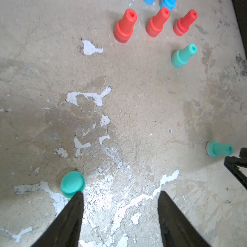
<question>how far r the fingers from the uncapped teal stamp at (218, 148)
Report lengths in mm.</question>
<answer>217</answer>
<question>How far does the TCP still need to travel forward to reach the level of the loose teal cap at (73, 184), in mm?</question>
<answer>46</answer>
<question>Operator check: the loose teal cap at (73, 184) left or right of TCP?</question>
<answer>left</answer>
